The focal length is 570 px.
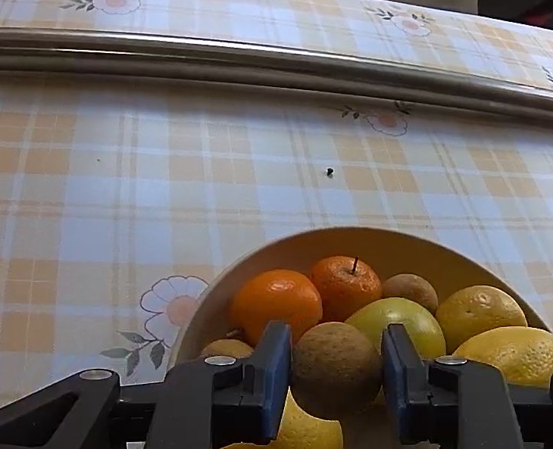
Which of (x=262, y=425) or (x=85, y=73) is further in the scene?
(x=85, y=73)

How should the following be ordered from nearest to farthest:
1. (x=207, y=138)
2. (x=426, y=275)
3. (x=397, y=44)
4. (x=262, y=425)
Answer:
(x=262, y=425) < (x=426, y=275) < (x=207, y=138) < (x=397, y=44)

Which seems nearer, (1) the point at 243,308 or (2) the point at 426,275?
(1) the point at 243,308

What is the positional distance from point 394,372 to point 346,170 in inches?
9.54

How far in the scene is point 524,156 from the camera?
1.332 feet

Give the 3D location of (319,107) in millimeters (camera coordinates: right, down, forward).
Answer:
(29, -80, 381)

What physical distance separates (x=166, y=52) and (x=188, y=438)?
1.000ft

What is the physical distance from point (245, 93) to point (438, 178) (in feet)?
0.46

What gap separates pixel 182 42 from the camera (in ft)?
1.13

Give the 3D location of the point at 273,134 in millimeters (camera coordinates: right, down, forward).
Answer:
(-2, -56, 353)

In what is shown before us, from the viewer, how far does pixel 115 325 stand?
24.6cm

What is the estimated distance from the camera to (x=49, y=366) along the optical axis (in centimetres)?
22.6

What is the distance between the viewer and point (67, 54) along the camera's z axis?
327 mm

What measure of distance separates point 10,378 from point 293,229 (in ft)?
0.54

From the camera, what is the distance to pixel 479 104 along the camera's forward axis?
413 mm

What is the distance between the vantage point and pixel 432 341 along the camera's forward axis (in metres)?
0.22

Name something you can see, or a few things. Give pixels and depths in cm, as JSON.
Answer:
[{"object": "bowl", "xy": [269, 255], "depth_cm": 25.8}, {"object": "metal pole", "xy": [193, 58], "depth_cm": 34.9}, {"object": "small brown fruit", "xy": [337, 369], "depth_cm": 13.0}, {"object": "checked tablecloth", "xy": [42, 191], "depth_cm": 28.1}]

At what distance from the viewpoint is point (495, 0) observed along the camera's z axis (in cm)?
133.8
